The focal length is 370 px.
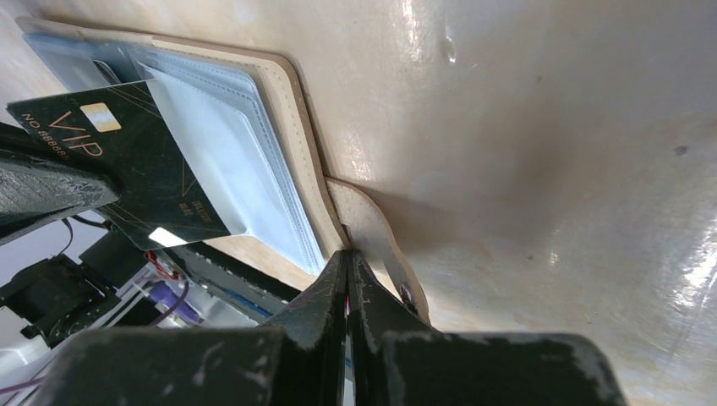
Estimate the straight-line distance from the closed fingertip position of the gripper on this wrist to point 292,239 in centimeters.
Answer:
2.6

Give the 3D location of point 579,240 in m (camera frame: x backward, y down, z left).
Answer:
(-0.079, 0.008, -0.048)

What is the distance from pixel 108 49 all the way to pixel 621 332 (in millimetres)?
183

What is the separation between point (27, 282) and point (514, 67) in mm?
523

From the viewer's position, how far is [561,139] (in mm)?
65

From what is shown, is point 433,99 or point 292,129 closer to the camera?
point 433,99

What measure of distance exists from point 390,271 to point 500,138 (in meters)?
0.066

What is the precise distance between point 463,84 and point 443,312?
0.099m

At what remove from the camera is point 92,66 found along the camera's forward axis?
0.144 m

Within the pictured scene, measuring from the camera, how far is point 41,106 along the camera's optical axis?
0.124 m

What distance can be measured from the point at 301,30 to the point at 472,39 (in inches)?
1.54

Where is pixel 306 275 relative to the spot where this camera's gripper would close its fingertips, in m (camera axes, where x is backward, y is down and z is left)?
(-0.062, 0.020, 0.026)

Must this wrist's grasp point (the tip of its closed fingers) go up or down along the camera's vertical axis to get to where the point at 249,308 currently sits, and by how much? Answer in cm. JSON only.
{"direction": "down", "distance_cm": 8.9}

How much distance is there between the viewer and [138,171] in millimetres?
149

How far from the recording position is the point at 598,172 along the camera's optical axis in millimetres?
65

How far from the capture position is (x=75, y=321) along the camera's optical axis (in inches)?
15.92

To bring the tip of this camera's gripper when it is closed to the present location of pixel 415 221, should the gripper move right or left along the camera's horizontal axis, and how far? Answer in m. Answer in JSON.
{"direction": "right", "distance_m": 0.021}

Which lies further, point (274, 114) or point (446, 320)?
point (446, 320)

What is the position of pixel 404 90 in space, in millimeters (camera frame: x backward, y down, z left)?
(-77, -24, -10)

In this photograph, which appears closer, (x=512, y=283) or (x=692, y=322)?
(x=692, y=322)

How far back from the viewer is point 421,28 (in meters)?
0.065

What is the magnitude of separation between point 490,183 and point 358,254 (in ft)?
0.213

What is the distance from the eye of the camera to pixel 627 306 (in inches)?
3.31

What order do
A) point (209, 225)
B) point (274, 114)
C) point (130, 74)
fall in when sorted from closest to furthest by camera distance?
point (274, 114) < point (130, 74) < point (209, 225)

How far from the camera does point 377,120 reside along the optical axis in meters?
0.088

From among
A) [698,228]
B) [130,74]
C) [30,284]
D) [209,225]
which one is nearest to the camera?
[698,228]

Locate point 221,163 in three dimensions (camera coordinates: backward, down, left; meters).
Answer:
(-0.142, -0.016, 0.053)
